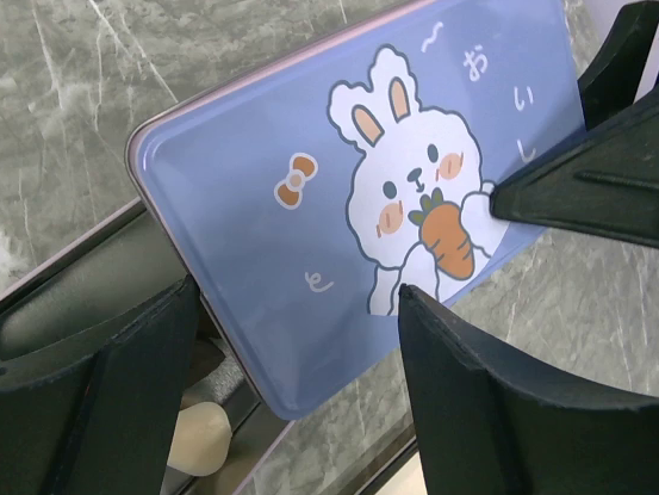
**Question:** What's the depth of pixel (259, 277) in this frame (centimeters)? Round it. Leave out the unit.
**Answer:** 15

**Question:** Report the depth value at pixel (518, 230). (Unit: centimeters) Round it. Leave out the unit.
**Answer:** 21

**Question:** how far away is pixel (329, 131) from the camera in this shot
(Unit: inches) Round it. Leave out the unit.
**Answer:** 6

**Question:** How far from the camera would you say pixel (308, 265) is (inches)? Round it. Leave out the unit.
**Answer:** 6

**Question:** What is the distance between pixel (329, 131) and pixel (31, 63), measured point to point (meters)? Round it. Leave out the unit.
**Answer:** 0.17

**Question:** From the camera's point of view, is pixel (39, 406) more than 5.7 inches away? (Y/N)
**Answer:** N.

